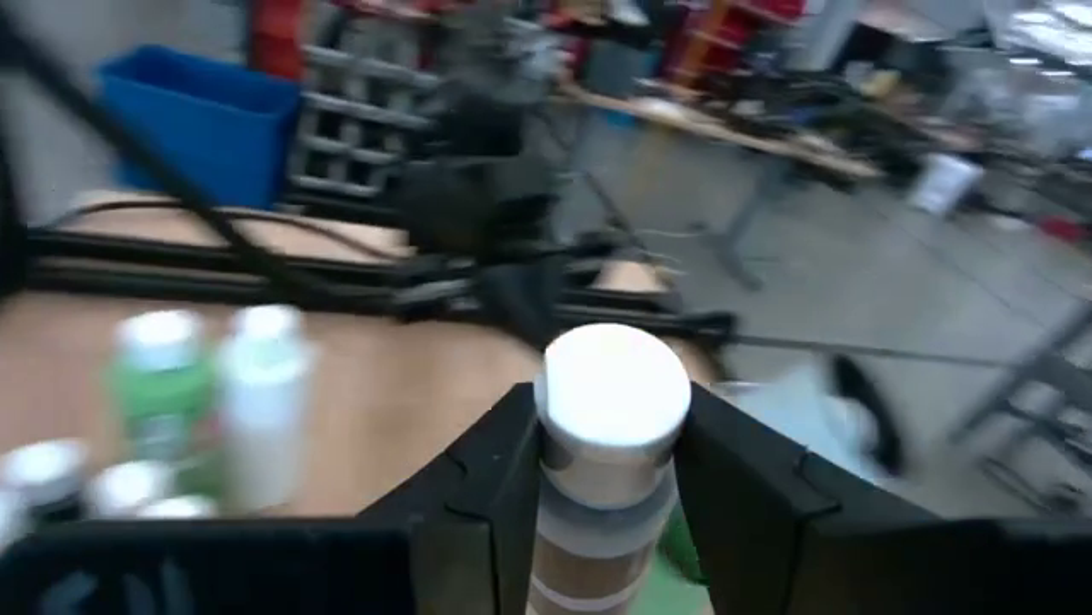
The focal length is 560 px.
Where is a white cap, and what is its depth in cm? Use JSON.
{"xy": [157, 333], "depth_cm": 28.7}
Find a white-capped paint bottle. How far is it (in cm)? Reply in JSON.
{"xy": [267, 352], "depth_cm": 32.2}
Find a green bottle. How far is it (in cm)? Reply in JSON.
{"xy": [164, 366], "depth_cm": 29.5}
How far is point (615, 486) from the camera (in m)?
0.10
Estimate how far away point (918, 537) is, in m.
0.04
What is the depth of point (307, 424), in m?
0.46
